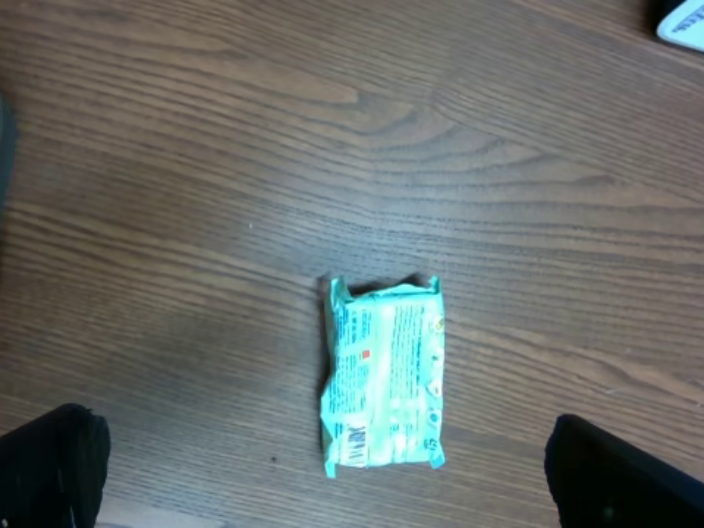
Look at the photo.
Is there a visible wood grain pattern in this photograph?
Yes, there is.

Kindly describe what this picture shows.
The picture shows a teal packet with printed text and a barcode lying on a brown wooden surface, with two black gripper fingers at the lower corners and other objects partly visible at the edges.

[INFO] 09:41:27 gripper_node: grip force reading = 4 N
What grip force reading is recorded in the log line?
The recorded grip force reading is 4 N.

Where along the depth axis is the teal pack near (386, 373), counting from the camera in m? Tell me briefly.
In camera coordinates, the teal pack near (386, 373) has a depth of 0.28 m.

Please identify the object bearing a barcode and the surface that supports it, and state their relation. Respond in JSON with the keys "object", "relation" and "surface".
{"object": "teal packet", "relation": "on", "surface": "brown wooden surface"}

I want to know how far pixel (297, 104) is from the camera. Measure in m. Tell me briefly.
Along the camera's viewing axis, pixel (297, 104) is 0.30 m out.

